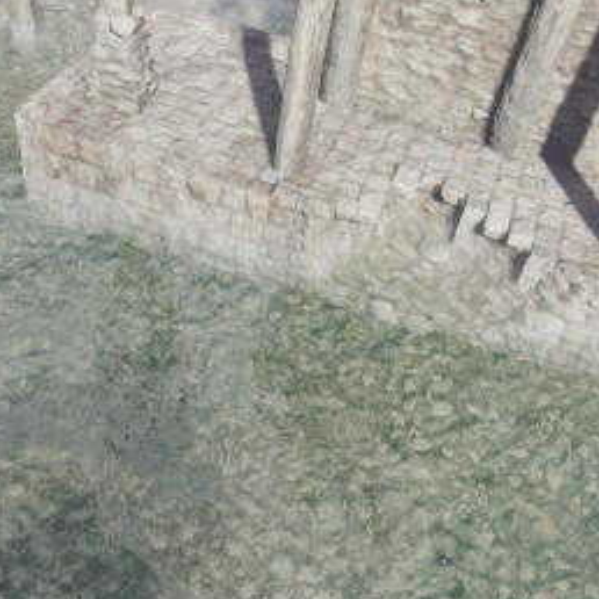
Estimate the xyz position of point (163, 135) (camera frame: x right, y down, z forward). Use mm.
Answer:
(-1838, -2178, 10289)

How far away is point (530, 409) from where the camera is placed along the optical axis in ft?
30.3

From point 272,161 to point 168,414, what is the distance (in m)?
3.66

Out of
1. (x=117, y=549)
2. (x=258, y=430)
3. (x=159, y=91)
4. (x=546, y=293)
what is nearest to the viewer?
(x=117, y=549)

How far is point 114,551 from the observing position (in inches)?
292

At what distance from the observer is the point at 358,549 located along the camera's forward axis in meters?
7.73

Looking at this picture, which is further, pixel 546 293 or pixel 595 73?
pixel 595 73

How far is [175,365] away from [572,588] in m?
5.24

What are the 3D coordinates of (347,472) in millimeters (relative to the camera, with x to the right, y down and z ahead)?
(551, 2015, 8407)

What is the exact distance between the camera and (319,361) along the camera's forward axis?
9.57 meters

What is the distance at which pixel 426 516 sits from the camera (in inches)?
318

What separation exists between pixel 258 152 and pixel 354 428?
13.2ft

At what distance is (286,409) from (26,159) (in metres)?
5.16

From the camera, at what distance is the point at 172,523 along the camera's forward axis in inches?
307

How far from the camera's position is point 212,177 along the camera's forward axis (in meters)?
9.77

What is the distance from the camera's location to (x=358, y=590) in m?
7.40

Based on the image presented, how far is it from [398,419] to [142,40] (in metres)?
6.10

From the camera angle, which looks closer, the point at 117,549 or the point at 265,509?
the point at 117,549

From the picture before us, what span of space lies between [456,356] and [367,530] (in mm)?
2898

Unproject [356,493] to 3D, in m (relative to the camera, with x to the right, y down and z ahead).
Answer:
(0.64, 2.21, 8.22)

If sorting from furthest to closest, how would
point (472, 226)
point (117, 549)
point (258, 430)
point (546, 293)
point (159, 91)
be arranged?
point (159, 91)
point (472, 226)
point (546, 293)
point (258, 430)
point (117, 549)

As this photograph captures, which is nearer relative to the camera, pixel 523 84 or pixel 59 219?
pixel 523 84

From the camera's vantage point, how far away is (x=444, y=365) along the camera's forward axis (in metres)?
9.65
